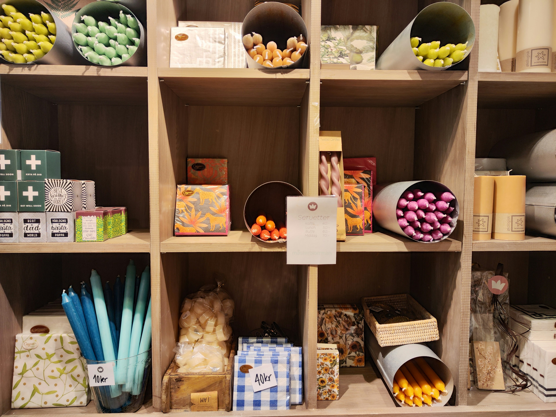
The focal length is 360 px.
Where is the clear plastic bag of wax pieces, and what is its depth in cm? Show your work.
Pixel: (208, 317)
Opposite edges: (205, 343), (217, 278)
Size in the image = sqrt((217 - 205)**2 + (343 - 278)**2) = 66 px
True size ~ 16.2 cm
Depth = focal length * true size / size in the image = 360 * 16.2 / 66 = 88.4 cm
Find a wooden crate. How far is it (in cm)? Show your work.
Pixel: (196, 385)
Opposite edges: (162, 392), (231, 381)
Size in the image = sqrt((231 - 162)**2 + (392 - 381)**2) = 70 px
True size ~ 14.6 cm
Depth = focal length * true size / size in the image = 360 * 14.6 / 70 = 75.1 cm
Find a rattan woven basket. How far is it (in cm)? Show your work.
Pixel: (401, 328)
Opposite edges: (363, 309), (437, 332)
Size in the image = sqrt((437 - 363)**2 + (332 - 309)**2) = 77 px
True size ~ 17.6 cm
Depth = focal length * true size / size in the image = 360 * 17.6 / 77 = 82.3 cm
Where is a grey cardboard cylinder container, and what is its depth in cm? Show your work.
Pixel: (395, 194)
Opposite edges: (372, 205), (457, 203)
Size in the image = sqrt((457 - 372)**2 + (205 - 203)**2) = 85 px
True size ~ 18.7 cm
Depth = focal length * true size / size in the image = 360 * 18.7 / 85 = 79.2 cm
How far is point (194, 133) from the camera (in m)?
0.960
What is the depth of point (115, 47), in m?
0.736
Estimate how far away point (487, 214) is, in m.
0.785
